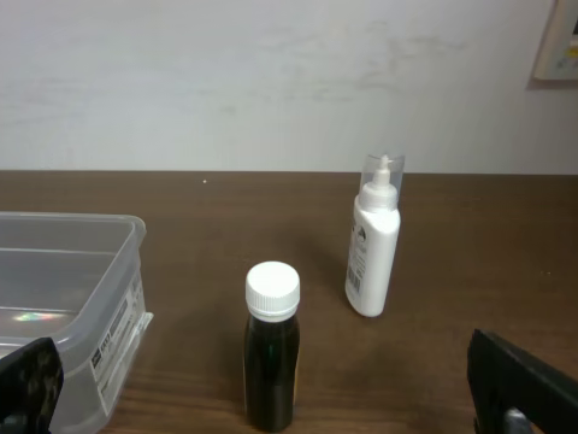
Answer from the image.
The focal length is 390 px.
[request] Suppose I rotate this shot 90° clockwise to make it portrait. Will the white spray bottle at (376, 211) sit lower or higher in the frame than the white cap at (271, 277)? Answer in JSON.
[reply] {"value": "lower"}
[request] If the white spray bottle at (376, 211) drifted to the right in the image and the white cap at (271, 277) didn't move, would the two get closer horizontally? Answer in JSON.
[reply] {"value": "no"}
